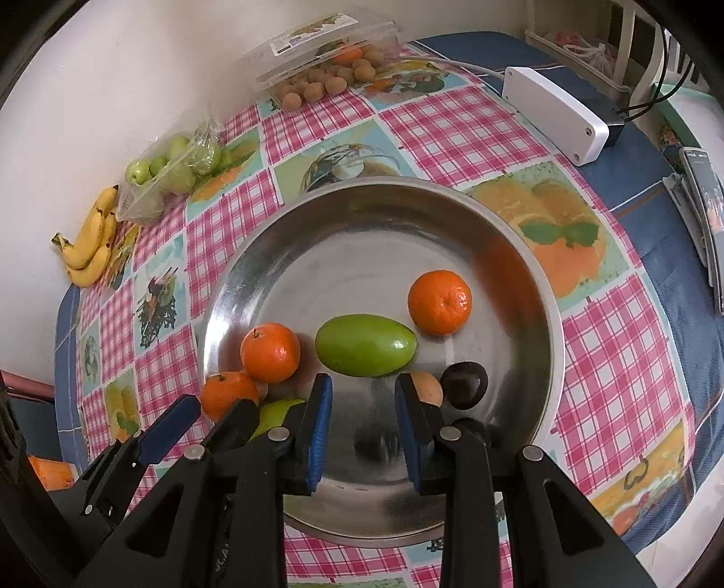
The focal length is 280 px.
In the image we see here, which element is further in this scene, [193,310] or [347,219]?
[193,310]

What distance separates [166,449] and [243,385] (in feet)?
0.218

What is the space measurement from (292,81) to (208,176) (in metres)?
0.160

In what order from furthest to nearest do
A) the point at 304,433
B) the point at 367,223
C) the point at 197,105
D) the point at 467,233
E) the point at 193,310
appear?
the point at 197,105
the point at 193,310
the point at 367,223
the point at 467,233
the point at 304,433

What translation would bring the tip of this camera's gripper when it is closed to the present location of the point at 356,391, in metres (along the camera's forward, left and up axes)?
(0.046, 0.004, -0.016)

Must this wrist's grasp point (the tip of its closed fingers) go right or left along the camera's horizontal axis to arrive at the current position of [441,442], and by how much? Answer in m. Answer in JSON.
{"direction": "right", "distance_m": 0.022}

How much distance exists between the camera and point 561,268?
0.510 feet

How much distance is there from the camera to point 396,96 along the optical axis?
23.5 cm

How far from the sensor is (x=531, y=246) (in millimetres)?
165

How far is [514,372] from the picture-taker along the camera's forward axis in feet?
0.474

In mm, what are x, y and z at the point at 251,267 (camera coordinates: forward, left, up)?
(197, 83, 32)

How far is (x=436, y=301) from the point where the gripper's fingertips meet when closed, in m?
0.059

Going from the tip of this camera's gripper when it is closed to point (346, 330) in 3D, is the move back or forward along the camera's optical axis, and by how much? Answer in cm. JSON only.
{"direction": "forward", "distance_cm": 2.3}

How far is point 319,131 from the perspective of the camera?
247 millimetres

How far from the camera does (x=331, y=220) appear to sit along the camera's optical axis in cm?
19.6

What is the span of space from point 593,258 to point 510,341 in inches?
3.88

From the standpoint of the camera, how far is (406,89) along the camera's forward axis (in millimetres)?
235

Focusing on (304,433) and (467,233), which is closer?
(304,433)

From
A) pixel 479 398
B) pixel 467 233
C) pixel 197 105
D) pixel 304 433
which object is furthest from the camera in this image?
pixel 197 105

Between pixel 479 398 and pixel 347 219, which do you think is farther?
pixel 347 219

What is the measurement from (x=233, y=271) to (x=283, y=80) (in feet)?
0.715

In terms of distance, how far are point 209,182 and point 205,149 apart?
0.045m

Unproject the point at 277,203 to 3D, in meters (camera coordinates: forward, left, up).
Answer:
(0.236, 0.078, 0.099)

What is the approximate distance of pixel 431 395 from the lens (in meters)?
0.141

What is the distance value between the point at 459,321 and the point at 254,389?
126 millimetres

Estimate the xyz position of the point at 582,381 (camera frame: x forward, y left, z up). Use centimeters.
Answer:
(13.3, -14.3, -4.6)

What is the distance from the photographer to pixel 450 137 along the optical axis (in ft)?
0.674
